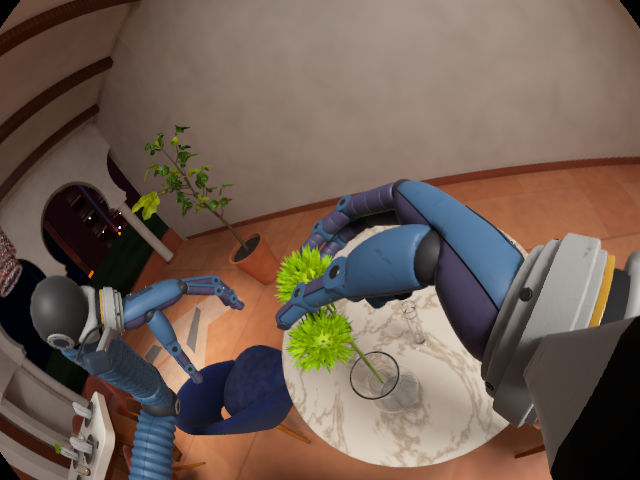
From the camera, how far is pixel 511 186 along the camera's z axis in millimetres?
1488

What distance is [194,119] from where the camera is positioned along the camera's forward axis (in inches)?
88.68

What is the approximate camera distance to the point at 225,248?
3315 millimetres

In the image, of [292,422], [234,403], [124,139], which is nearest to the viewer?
[234,403]

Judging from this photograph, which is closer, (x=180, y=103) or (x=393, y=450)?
(x=393, y=450)

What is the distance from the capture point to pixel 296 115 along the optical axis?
1.935 m

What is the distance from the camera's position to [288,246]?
2.491m

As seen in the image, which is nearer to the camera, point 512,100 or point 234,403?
point 234,403

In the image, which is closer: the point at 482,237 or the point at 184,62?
the point at 482,237

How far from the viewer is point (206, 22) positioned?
129.9 cm

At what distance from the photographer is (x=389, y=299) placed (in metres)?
0.136

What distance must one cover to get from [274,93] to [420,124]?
1325 mm

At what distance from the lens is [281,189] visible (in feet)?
8.938

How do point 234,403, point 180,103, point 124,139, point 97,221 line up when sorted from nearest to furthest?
point 234,403, point 180,103, point 124,139, point 97,221

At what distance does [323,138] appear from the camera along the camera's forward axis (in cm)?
204.4

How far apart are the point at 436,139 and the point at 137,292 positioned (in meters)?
2.106

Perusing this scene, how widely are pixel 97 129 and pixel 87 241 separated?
36.126 metres

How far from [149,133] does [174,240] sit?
2.833 metres

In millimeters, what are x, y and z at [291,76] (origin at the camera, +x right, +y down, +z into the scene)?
(-246, -1413, 1644)

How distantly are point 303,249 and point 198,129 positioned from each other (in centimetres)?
296.8

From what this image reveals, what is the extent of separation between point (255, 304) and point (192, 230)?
10.544 ft

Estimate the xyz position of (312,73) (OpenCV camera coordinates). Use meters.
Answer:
(-0.062, -1.386, 1.581)

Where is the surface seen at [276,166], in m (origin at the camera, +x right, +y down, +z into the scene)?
(-0.488, -0.825, 2.478)
